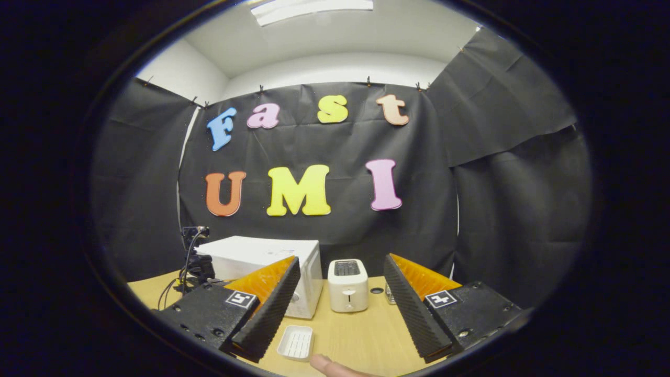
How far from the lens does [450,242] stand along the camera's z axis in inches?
30.66

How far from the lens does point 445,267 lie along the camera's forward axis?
2.489ft

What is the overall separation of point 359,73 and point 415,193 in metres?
1.209

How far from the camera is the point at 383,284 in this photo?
2.196 feet

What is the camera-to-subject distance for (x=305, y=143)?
92.9 centimetres

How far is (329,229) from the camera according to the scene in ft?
2.795

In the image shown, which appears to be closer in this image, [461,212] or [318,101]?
[461,212]

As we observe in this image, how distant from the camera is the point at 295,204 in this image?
0.887 meters

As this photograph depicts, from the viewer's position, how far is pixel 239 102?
929 mm

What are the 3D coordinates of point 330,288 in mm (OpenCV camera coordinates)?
(-18, 343, 450)

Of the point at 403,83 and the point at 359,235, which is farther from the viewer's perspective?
the point at 403,83

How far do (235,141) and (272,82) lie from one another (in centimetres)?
65.7

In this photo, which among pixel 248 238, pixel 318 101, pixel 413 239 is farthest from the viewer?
pixel 318 101

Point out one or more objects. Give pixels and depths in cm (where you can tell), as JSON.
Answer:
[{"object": "shallow white rectangular tray", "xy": [295, 343]}, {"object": "microwave", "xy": [261, 262], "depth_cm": 39.6}, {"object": "boxy white toaster", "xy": [348, 285], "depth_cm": 43.7}]

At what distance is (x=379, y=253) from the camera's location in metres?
0.817

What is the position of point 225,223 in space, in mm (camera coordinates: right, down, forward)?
(-672, 214, 846)

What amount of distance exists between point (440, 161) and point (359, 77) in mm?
993

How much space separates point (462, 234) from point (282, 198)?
1049 mm
